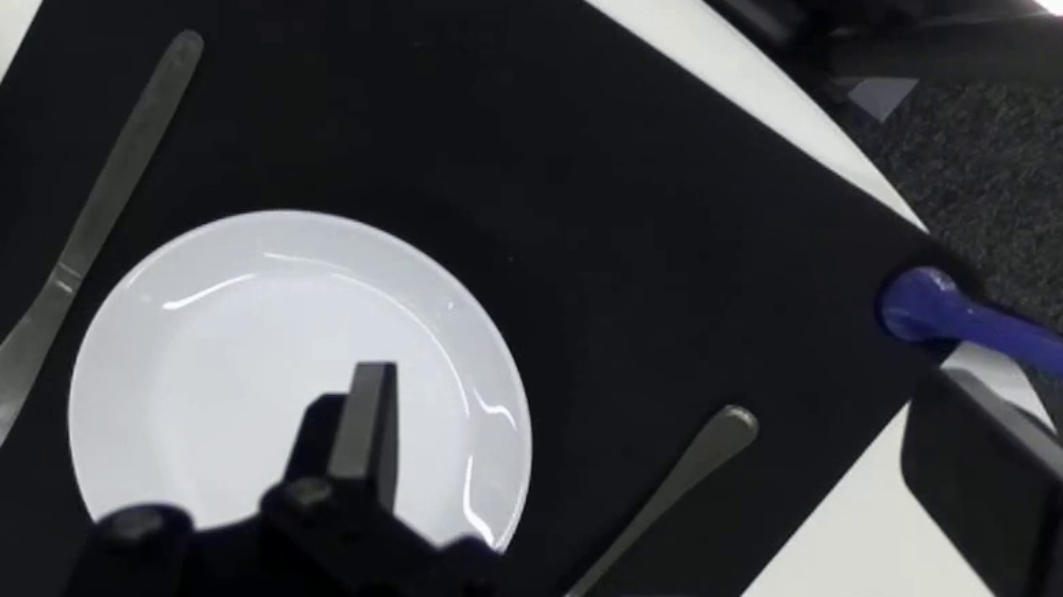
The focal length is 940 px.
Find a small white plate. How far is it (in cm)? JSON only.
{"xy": [193, 380], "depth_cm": 39.1}
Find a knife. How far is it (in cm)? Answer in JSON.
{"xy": [82, 250], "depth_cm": 38.9}
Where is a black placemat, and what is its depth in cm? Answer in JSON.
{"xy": [480, 105], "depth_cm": 36.1}
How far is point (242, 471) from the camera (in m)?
0.40
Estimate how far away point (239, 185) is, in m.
0.38
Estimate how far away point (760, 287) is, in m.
0.36
